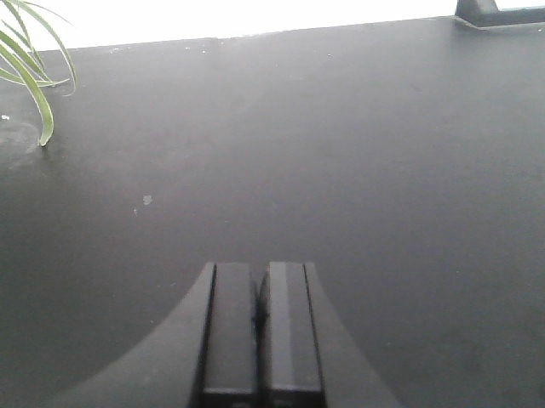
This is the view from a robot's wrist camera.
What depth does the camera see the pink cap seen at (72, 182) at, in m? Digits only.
not visible
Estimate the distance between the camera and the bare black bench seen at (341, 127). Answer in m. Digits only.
0.466
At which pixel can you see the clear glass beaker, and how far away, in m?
no clear glass beaker in this image
